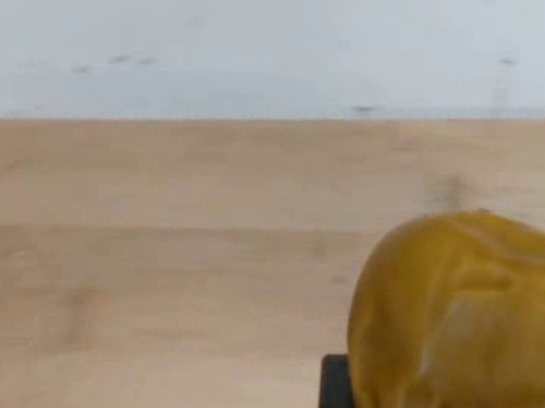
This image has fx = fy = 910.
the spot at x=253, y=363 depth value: 0.332 metres
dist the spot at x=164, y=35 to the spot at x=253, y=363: 0.175 metres
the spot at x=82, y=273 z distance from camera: 0.359 metres
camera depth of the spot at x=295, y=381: 0.326 metres
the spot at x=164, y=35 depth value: 0.432 metres
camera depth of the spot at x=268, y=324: 0.337 metres
